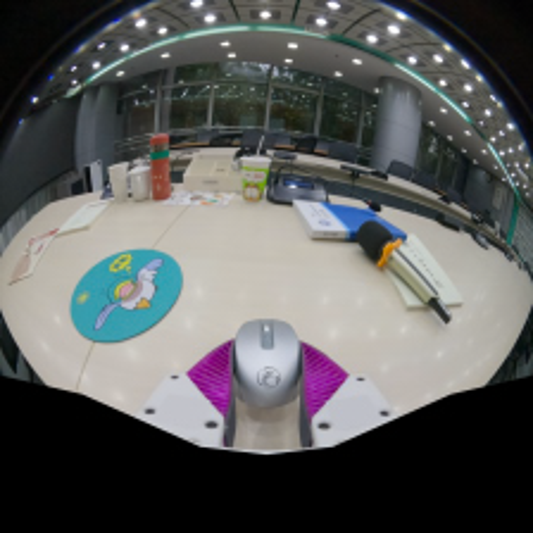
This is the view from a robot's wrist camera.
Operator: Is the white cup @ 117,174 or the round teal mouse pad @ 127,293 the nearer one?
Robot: Comparing the white cup @ 117,174 with the round teal mouse pad @ 127,293, the nearer to the camera is the round teal mouse pad.
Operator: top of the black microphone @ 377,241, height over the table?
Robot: Measured up from the table, the highest point of the black microphone @ 377,241 is at 6.8 cm.
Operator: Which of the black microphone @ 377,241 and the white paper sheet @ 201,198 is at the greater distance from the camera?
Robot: Looking at the black microphone @ 377,241 and the white paper sheet @ 201,198, the one further back is the white paper sheet.
